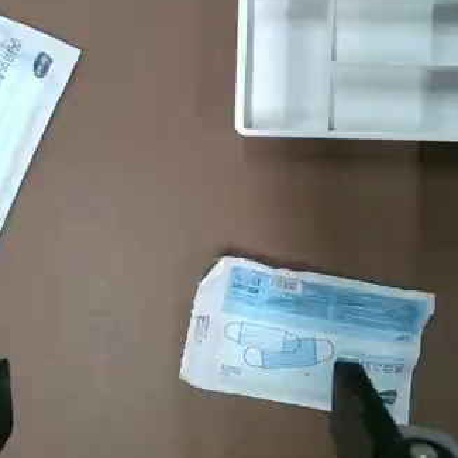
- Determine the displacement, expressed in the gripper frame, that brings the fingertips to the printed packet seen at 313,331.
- Right by 11.4 centimeters / down by 14.3 centimeters / forward by 39.1 centimeters
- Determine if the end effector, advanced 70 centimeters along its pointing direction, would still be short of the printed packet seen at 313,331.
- No
